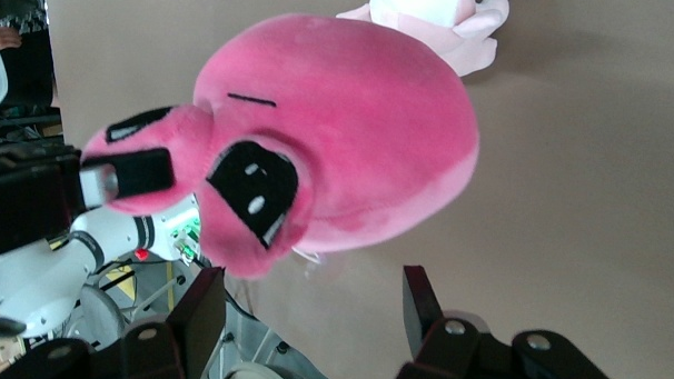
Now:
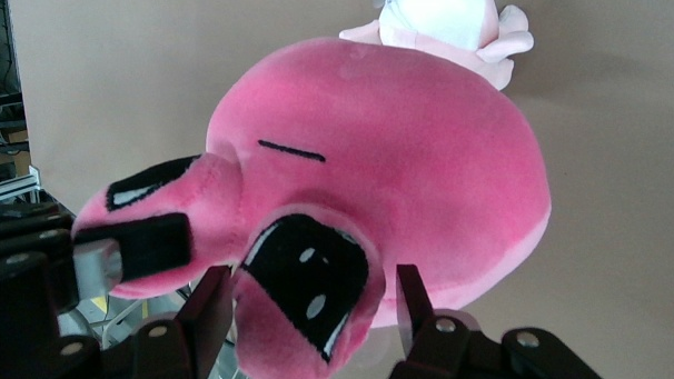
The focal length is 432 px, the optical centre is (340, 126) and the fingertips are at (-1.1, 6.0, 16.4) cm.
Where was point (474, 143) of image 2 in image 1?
[400, 93]
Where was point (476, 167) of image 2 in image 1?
[400, 111]
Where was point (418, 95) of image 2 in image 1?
[355, 54]
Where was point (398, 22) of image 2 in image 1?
[384, 4]
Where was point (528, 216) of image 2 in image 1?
[449, 153]
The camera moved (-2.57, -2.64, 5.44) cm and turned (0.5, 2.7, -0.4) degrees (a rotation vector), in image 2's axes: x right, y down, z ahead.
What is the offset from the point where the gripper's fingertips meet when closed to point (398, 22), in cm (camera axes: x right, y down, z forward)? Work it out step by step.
Same point in image 1: (384, 4)
Lens distortion: small
With the camera's turn undone = (384, 4) rotated by (-0.5, -2.7, 0.4) degrees = (364, 9)
Parallax in x = 364 − 398 = -34 px
Pixels from centre = 364 − 340 = 24 px
Depth = (focal length × move right − pixels from centre × move ahead) ÷ parallax = (432 × (-2.57) − 24 × 5.44) ÷ (-34) = (-1110.24 − 130.56) ÷ (-34) = -1240.8 ÷ (-34) = 36.5 cm
Right of the camera = (x − centre x) × depth ÷ focal length = (398 − 340) × 36.5 ÷ 432 = 4.9 cm
Down from the camera = (y − centre y) × depth ÷ focal length = (22 − 126) × 36.5 ÷ 432 = -8.8 cm
From the fingertips = (right, down, depth) − fingertips = (4.9, -8.8, 36.5) − (-1.1, 6.0, 16.4) = (6.0, -14.8, 20.1) cm
Between the fingers? no
